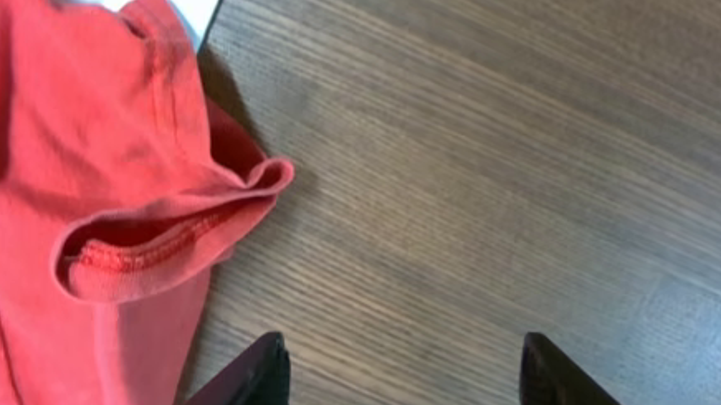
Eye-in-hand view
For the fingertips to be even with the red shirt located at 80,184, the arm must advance 8.9 centimetres.
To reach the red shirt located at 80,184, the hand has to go left.
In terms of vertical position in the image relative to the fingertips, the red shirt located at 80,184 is further up.
